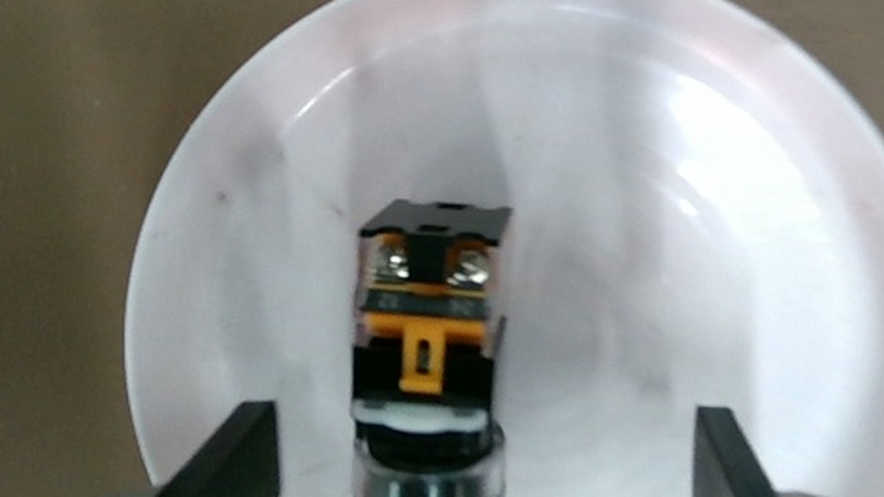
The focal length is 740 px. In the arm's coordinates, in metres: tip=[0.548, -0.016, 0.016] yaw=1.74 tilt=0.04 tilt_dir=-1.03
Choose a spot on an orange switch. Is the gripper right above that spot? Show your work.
Orange switch: at (429, 337)
Where the gripper would land: (493, 427)
Error right in the picture ≈ -0.012 m
Error up in the picture ≈ 0.025 m
Picture right, in the arm's axes = (cos(yaw), sin(yaw)) = (cos(1.74), sin(1.74)) = (-0.168, 0.986)
Picture up, in the arm's axes = (-sin(yaw), cos(yaw)) = (-0.986, -0.168)
Move = error right × picture right + error up × picture up = -0.012 × (-0.168, 0.986) + 0.025 × (-0.986, -0.168) = (-0.023, -0.016) m
Target = tip + move = (0.548, -0.016) + (-0.023, -0.016) = (0.525, -0.032) m
Length of the move = √((-0.023)² + (-0.016)²) = 0.028 m
Lined up (within 0.02 m)? 0.028 ≥ 0.02, so no
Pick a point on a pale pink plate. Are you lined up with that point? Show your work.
Pale pink plate: at (731, 174)
Where the gripper would land: (493, 427)
Error right in the picture ≈ 0.055 m
Error up in the picture ≈ 0.053 m
Picture right, in the arm's axes = (cos(yaw), sin(yaw)) = (cos(1.74), sin(1.74)) = (-0.168, 0.986)
Picture up, in the arm's axes = (-sin(yaw), cos(yaw)) = (-0.986, -0.168)
Move = error right × picture right + error up × picture up = 0.055 × (-0.168, 0.986) + 0.053 × (-0.986, -0.168) = (-0.061, 0.045) m
Target = tip + move = (0.548, -0.016) + (-0.061, 0.045) = (0.487, 0.029) m
Length of the move = √((-0.061)² + 0.045²) = 0.076 m
Lined up (within 0.02 m)? 0.076 ≥ 0.02, so no
